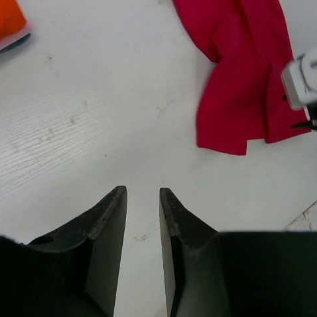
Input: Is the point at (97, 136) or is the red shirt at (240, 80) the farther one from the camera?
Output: the red shirt at (240, 80)
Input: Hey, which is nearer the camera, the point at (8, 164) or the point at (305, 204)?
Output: the point at (8, 164)
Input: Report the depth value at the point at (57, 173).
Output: 33.0 centimetres
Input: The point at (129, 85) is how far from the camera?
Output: 37.0 centimetres
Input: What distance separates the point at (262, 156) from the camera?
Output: 46.0 centimetres
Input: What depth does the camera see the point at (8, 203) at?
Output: 30.8 centimetres
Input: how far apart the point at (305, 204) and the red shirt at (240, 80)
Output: 27.0 centimetres
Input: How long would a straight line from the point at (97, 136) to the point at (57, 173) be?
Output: 7.3 centimetres
